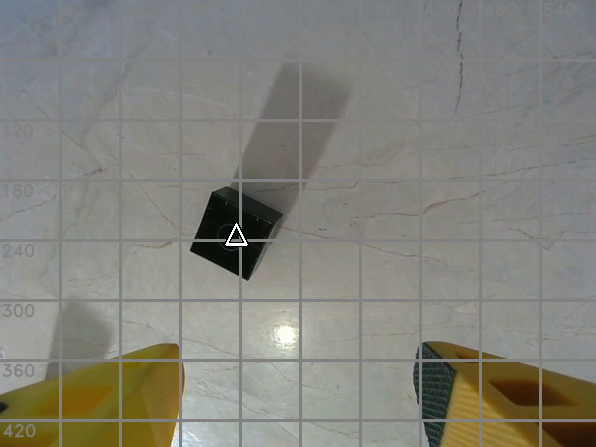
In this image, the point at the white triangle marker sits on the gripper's left.
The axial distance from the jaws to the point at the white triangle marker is 81 mm.
